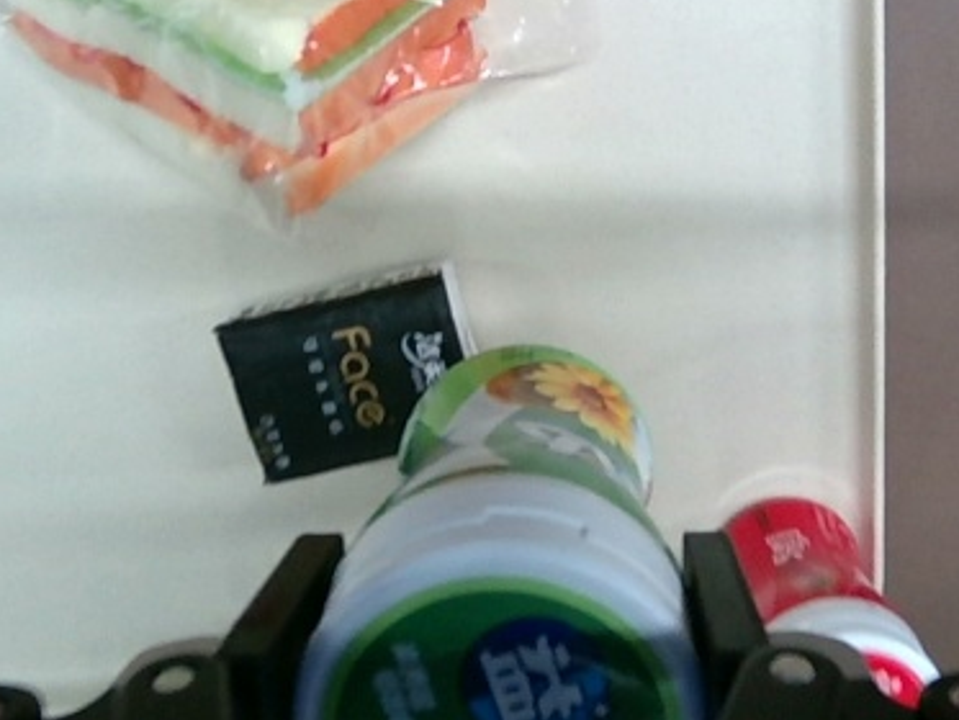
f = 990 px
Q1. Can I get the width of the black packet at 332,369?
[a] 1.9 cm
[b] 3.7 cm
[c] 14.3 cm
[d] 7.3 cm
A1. d

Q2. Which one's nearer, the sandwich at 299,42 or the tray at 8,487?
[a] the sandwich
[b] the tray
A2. a

